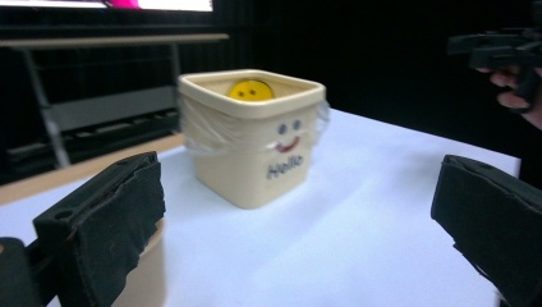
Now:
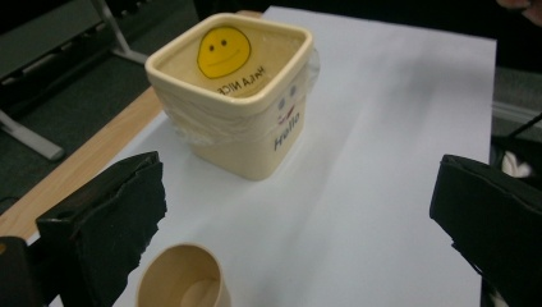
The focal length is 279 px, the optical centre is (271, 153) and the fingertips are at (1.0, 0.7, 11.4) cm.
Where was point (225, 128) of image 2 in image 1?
[225, 134]
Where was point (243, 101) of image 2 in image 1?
[244, 102]
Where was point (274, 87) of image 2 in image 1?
[276, 103]
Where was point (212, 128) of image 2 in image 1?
[215, 135]
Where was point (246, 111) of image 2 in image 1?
[244, 113]
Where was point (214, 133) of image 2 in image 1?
[215, 141]
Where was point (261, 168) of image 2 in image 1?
[249, 193]
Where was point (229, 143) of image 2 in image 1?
[226, 154]
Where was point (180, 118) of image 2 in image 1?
[193, 128]
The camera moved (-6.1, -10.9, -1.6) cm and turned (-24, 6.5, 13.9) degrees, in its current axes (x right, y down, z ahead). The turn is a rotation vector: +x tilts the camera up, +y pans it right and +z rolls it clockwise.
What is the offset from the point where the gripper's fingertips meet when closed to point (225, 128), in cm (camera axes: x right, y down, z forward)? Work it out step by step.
In image 1: (225, 134)
Lens distortion: small
With the camera's turn undone = (225, 134) rotated by (24, -6.5, -13.9) degrees = (165, 23)
Shift in y = 23 − 128 = -105 px
Pixels from centre = 23 − 153 = -130 px
Depth = (focal length × move down − pixels from centre × move ahead) / shift = (279 × (-10.9) − (-130) × (-1.6)) / (-105) = (-3041.1 − 208) / (-105) = -3249.1 / (-105) = 30.9 cm
Right of the camera = (x − centre x) × depth / focal length = (225 − 271) × 30.9 / 279 = -5.1 cm
Down from the camera = (y − centre y) × depth / focal length = (128 − 153) × 30.9 / 279 = -2.8 cm
Offset = (right, down, depth) − fingertips = (-5.1, -2.8, 30.9) − (1.0, 0.7, 11.4) = (-6.1, -3.5, 19.5) cm
If I closed now, would that point be between the fingertips? no
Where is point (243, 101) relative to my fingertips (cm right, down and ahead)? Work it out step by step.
In image 1: (244, 102)
Lens distortion: small
With the camera's turn undone = (244, 102) rotated by (24, -6.5, -13.9) degrees = (173, -24)
Shift in y = -24 − 101 = -125 px
Pixels from centre = -24 − 153 = -177 px
Depth = (focal length × move down − pixels from centre × move ahead) / shift = (279 × (-10.9) − (-177) × (-1.6)) / (-125) = (-3041.1 − 283.2) / (-125) = -3324.3 / (-125) = 26.6 cm
Right of the camera = (x − centre x) × depth / focal length = (243 − 271) × 26.6 / 279 = -2.7 cm
Down from the camera = (y − centre y) × depth / focal length = (101 − 153) × 26.6 / 279 = -5.0 cm
Offset = (right, down, depth) − fingertips = (-2.7, -5.0, 26.6) − (1.0, 0.7, 11.4) = (-3.7, -5.7, 15.2) cm
If I closed now, would that point be between the fingertips? no
